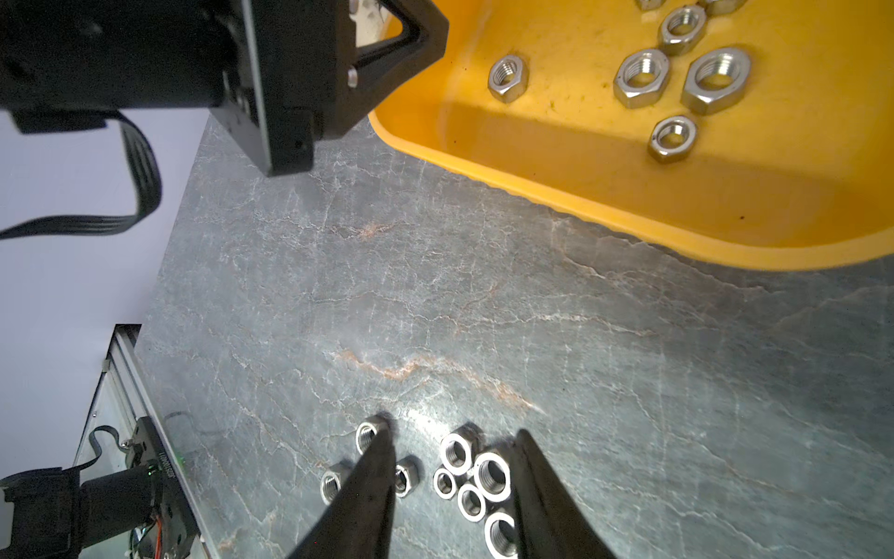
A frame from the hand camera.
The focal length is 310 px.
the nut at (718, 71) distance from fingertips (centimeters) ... 19.8
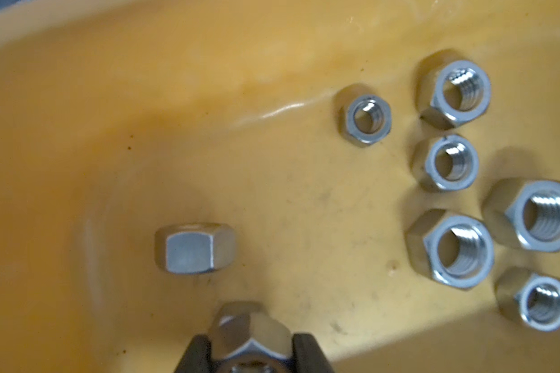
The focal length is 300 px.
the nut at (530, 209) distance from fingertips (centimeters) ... 11.2
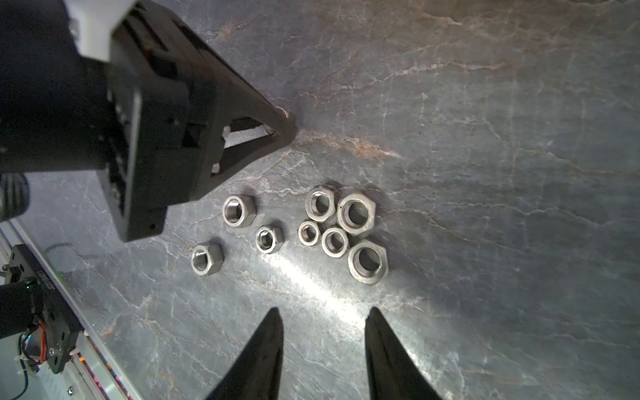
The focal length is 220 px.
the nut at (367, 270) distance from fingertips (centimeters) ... 5.6
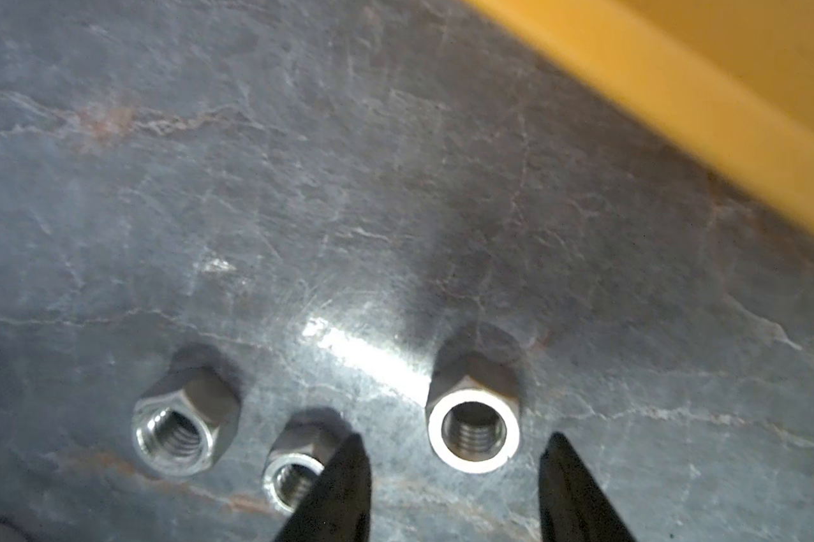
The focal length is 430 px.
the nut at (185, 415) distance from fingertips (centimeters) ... 7.8
